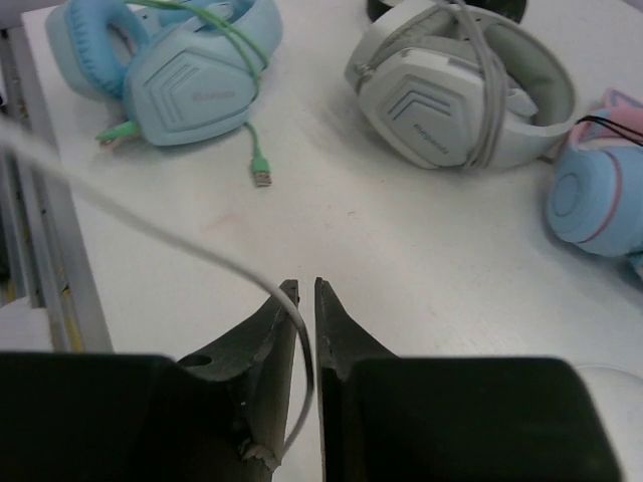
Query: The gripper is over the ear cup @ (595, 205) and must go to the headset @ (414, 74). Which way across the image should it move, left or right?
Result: Left
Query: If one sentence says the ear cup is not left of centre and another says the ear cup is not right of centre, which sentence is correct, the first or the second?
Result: The first
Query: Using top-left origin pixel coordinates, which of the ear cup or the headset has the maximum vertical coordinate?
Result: The ear cup
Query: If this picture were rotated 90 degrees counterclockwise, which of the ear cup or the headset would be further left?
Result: The headset
